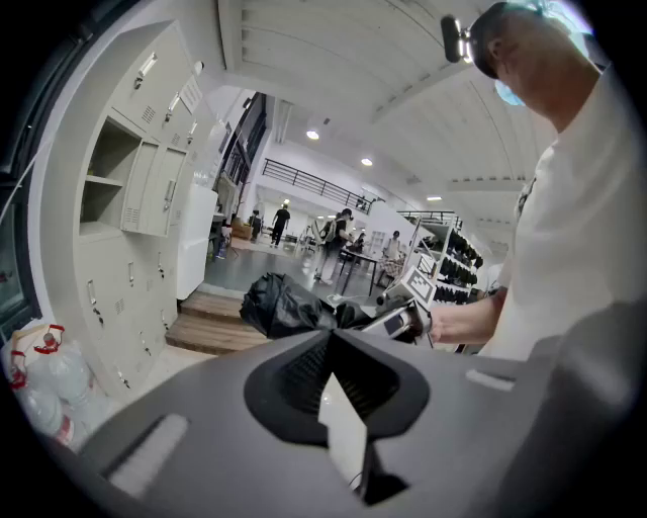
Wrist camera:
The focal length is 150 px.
- Taking depth into account, what's the distance between the surface at column 198, row 276 and the surface at column 200, row 306, in feet? Digits only.
= 1.0
- At which pixel can you see any people, and how far away, in feet?
= column 334, row 238, 8.7 feet
